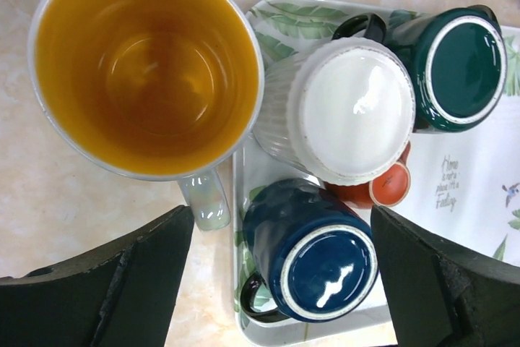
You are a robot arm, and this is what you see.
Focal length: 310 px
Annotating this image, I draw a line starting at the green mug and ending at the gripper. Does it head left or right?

left

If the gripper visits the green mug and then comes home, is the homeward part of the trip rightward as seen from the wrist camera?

no

